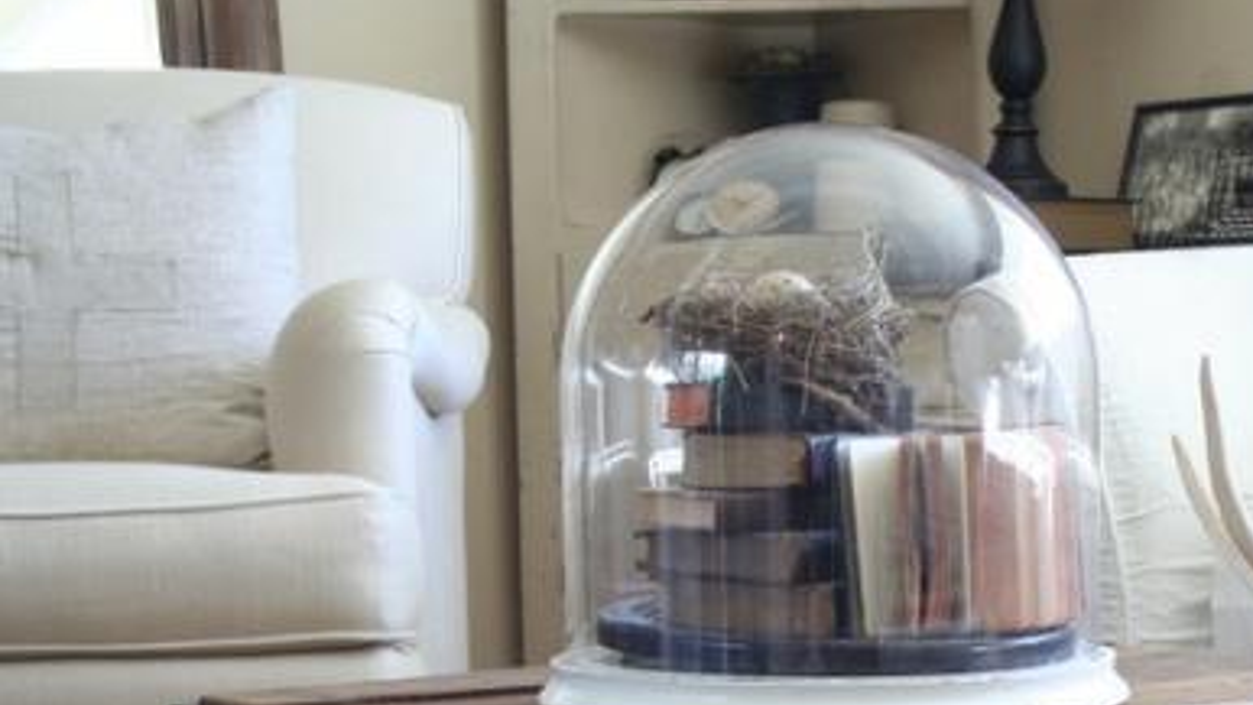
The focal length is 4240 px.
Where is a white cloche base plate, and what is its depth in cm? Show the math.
Location: (829, 700)
Edges: (543, 700), (1128, 693)
Size in pixels = √((1128 − 543)² + (700 − 693)²) = 585 px
Physical size ≈ 33.5 cm
Distance = focal length × physical size ÷ size in pixels = 4240 × 33.5 ÷ 585 = 242.8 cm
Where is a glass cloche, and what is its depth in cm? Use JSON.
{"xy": [829, 453], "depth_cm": 247.6}
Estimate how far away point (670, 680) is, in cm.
244.7
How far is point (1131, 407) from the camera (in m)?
3.555
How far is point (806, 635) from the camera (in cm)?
244.8
